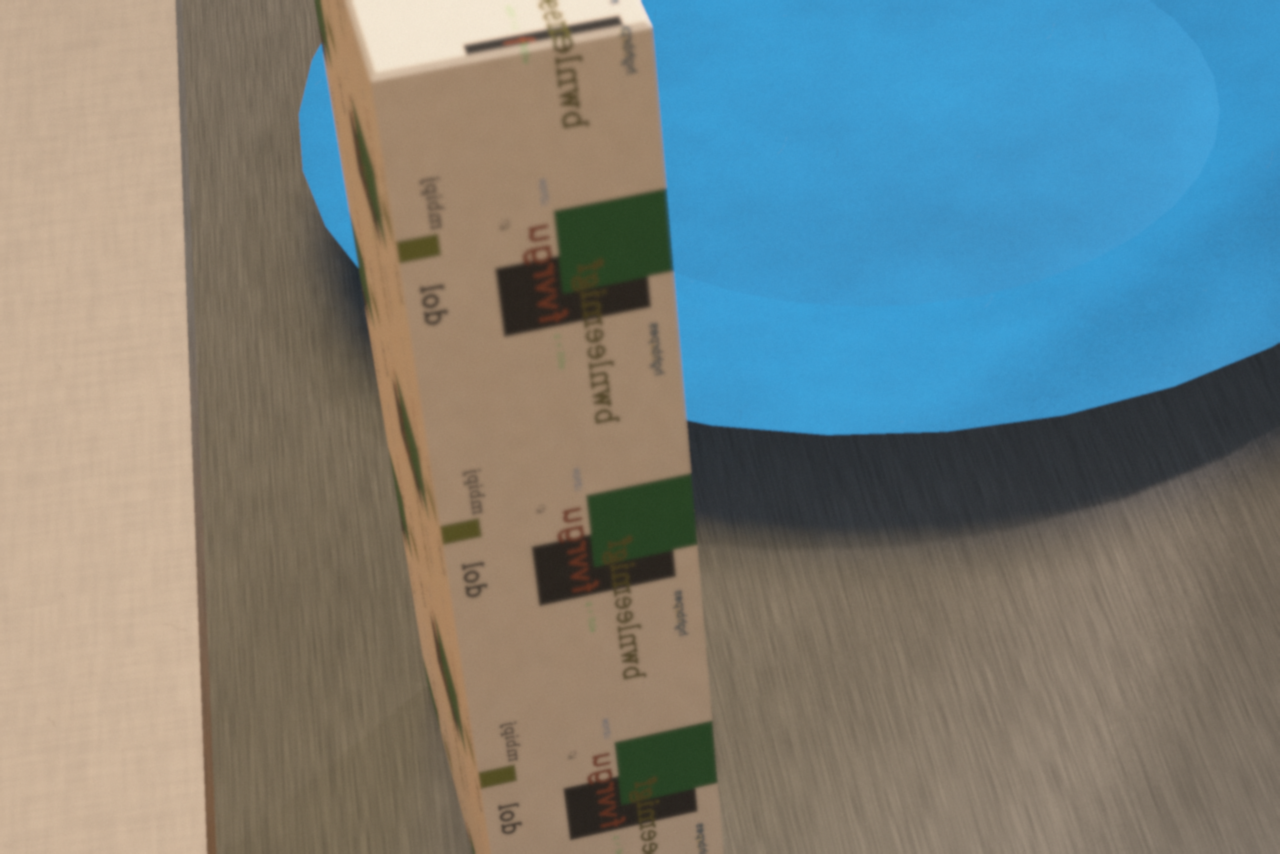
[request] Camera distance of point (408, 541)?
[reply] Around 536 mm.
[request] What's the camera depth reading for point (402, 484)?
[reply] I'd say 518 mm.
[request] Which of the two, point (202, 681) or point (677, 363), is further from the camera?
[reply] Point (202, 681) sits farther back.
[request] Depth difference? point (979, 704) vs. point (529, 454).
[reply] Just about 120 mm.
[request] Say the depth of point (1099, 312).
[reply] 629 mm.
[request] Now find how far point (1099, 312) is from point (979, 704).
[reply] My estimate is 107 mm.
